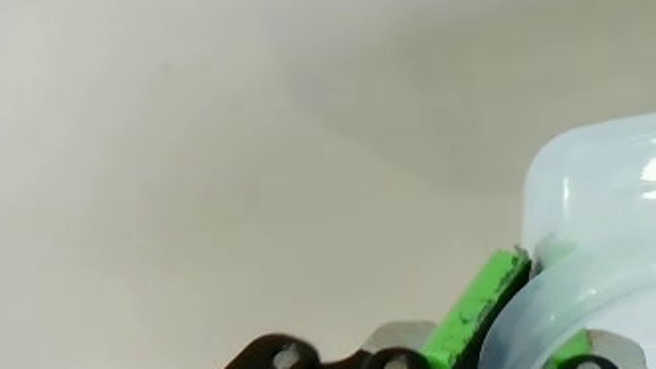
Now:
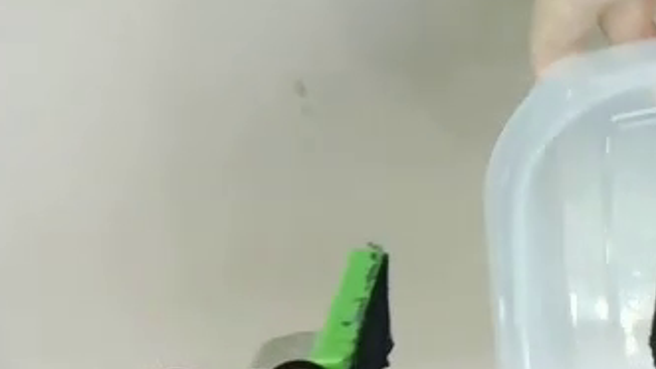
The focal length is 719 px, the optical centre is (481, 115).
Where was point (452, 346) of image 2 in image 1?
[303, 183]
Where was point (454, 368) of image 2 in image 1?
[312, 211]
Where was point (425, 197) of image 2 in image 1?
[236, 3]
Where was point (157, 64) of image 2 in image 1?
out of view
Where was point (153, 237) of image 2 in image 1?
out of view
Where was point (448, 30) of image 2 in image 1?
out of view
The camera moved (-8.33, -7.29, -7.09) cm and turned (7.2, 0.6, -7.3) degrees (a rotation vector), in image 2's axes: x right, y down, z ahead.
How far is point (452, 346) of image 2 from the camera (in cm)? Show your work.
Match in image 1: (303, 183)
Lens distortion: too large to triangulate
Depth by eye: about 42.2 cm
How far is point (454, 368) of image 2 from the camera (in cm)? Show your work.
Match in image 1: (312, 211)
Lens distortion: too large to triangulate
Depth by eye: about 42.5 cm
